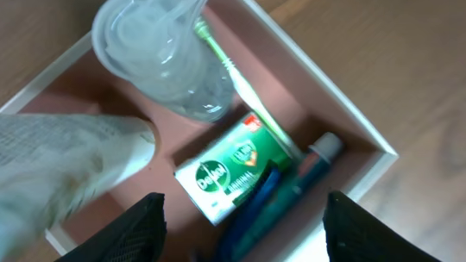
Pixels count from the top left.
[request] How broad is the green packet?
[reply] Looks like 51 mm.
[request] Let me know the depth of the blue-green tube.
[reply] Its depth is about 235 mm.
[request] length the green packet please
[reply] Estimated 88 mm.
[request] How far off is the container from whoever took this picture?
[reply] The camera is 191 mm from the container.
